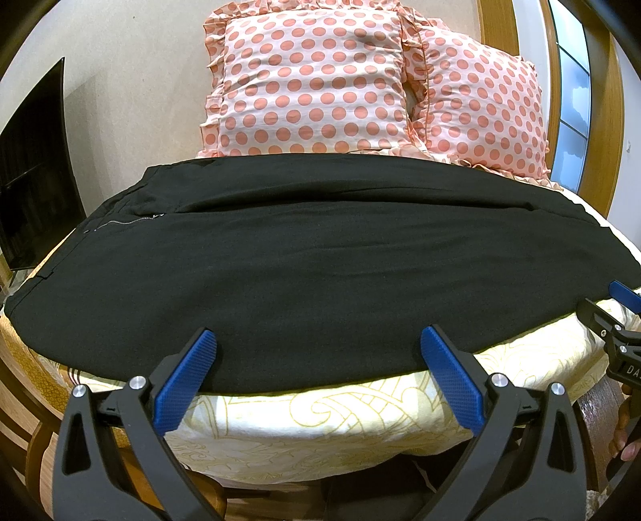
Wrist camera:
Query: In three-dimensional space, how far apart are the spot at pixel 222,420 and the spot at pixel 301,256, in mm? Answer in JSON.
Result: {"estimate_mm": 114}
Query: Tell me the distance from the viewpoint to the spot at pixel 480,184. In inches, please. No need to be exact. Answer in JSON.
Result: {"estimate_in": 11}
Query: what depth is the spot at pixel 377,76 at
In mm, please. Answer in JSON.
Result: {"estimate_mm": 397}
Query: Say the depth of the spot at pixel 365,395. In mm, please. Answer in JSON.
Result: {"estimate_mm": 93}
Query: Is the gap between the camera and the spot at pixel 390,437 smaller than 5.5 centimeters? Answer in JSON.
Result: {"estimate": false}
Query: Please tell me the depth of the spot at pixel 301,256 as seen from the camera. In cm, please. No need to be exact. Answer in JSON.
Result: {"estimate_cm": 17}
